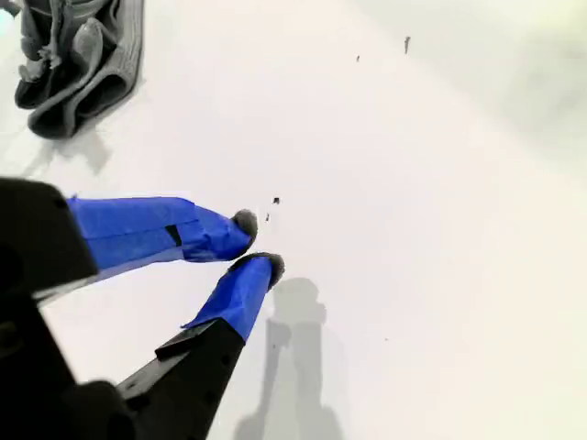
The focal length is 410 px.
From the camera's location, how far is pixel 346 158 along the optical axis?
0.171 m

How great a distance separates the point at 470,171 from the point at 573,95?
1.49 inches

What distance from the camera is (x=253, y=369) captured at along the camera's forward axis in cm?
15.8

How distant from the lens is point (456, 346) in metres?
0.122

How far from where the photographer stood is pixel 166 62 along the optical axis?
0.288 metres

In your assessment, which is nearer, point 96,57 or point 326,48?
point 326,48

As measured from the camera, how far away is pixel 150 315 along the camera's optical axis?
20.1 centimetres

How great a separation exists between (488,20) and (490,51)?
0.015 metres

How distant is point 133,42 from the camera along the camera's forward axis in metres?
0.321

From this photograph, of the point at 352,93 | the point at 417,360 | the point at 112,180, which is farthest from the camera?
the point at 112,180

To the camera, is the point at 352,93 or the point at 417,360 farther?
the point at 352,93

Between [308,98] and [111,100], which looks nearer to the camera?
[308,98]

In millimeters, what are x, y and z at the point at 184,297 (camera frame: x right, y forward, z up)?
(-52, 192, -36)

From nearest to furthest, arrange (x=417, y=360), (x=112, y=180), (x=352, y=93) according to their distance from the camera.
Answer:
(x=417, y=360), (x=352, y=93), (x=112, y=180)

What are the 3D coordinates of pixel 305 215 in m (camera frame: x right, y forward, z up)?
(0.004, 0.171, 0.001)

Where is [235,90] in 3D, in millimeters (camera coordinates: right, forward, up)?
(-35, 233, 72)

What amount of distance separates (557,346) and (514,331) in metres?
0.011

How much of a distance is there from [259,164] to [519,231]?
0.117m

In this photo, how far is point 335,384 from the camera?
0.138 meters

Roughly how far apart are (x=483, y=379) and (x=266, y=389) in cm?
7.5

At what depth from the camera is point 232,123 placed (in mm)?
222

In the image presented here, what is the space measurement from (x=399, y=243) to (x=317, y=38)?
0.122 m

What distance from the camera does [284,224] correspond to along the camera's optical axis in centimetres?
17.6
